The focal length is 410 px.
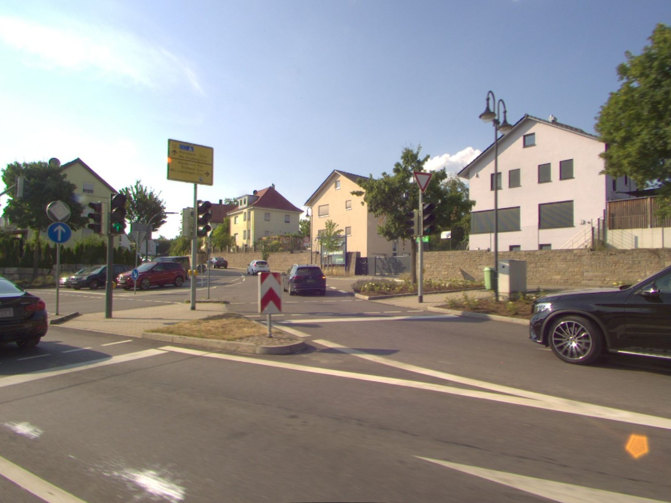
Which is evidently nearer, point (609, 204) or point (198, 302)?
point (198, 302)

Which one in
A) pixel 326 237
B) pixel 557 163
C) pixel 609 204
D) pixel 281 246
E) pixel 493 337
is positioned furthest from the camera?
pixel 281 246

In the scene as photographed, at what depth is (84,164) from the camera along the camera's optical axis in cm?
4987

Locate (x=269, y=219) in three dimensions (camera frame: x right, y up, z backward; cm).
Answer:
(-1060, 497, -6557)

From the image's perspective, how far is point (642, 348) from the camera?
5567 mm

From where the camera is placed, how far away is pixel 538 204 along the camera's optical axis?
101 feet

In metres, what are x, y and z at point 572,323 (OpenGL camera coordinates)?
(3.55, -1.04, -6.15)

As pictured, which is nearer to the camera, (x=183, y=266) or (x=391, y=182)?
(x=391, y=182)

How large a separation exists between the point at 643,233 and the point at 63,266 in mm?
42430

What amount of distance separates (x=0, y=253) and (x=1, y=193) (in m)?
4.44

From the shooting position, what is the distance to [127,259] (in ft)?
135

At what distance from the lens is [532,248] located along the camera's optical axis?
31.1 m

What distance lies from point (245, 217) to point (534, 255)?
159 feet

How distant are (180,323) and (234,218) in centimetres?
6250

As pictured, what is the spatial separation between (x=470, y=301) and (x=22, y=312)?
12274 mm

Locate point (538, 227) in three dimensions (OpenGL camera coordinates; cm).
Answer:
(1518, 169, -3085)

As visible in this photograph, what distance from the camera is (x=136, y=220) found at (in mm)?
44664

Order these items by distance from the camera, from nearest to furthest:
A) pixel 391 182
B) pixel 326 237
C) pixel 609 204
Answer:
pixel 391 182 < pixel 609 204 < pixel 326 237

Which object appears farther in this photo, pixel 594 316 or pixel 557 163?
pixel 557 163

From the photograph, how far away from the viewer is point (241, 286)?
25.9m

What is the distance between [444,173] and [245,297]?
10.6 meters

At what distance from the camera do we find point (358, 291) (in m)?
19.9

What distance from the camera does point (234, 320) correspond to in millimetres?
10076
